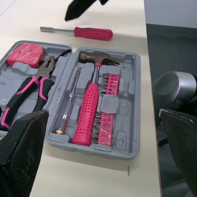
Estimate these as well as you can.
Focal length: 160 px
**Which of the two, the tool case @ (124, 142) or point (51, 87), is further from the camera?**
point (51, 87)

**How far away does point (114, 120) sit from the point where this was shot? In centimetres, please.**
22.6

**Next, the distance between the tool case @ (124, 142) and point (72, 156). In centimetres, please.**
6.9

